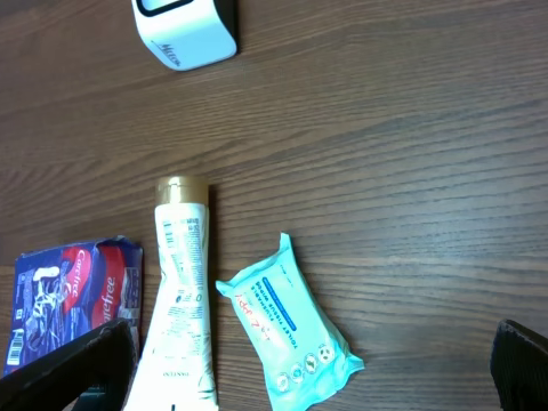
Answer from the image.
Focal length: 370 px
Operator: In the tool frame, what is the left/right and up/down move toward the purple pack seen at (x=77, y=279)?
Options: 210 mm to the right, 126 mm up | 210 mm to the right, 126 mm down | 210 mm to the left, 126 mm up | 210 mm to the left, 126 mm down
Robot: 210 mm to the left, 126 mm down
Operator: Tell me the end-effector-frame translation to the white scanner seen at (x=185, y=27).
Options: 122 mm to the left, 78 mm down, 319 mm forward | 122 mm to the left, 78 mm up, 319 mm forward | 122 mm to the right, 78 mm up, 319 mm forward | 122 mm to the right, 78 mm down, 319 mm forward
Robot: 122 mm to the left, 78 mm up, 319 mm forward
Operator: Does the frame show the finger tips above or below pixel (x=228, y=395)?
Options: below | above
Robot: above
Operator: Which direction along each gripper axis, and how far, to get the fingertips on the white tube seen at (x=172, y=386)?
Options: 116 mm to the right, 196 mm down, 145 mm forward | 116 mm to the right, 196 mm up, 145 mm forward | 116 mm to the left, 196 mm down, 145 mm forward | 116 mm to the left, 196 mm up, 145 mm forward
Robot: 116 mm to the left, 196 mm down, 145 mm forward
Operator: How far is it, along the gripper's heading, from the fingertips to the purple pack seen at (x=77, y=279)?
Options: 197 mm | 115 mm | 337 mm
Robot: 197 mm
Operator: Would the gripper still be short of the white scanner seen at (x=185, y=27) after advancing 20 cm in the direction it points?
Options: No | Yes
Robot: Yes
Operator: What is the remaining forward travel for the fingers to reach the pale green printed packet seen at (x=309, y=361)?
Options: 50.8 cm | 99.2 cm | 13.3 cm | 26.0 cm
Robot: 13.3 cm
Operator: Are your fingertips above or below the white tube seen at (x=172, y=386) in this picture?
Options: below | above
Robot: above
